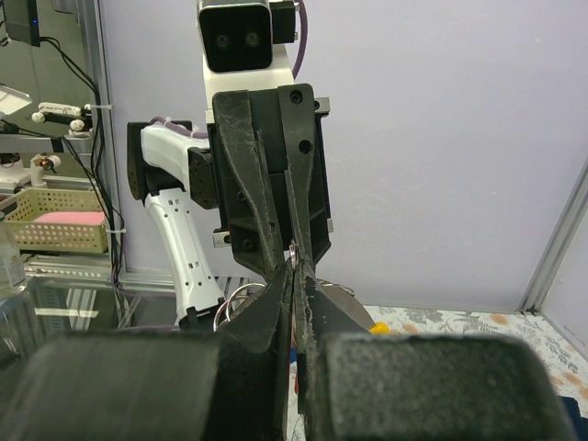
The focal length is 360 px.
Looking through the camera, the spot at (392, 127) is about 73cm away.
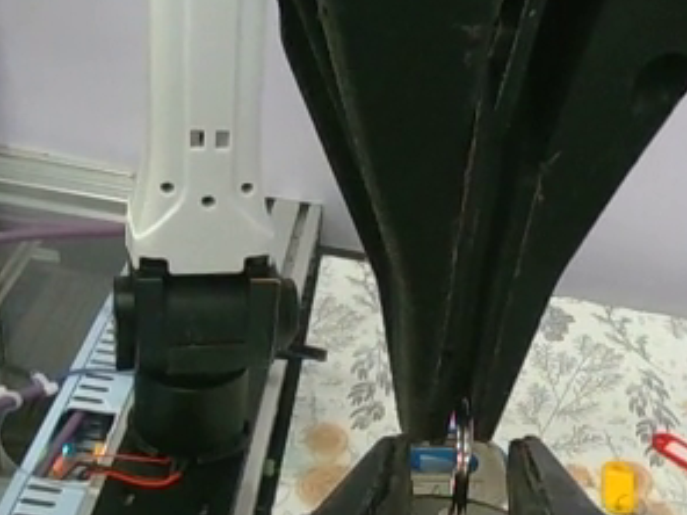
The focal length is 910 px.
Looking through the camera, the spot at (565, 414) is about 61cm away.
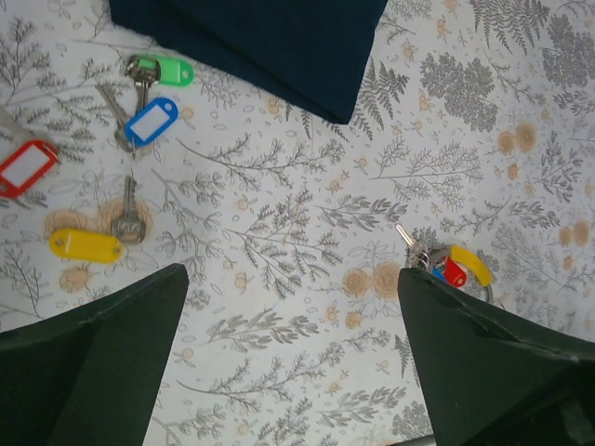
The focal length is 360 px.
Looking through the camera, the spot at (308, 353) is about 35cm away.
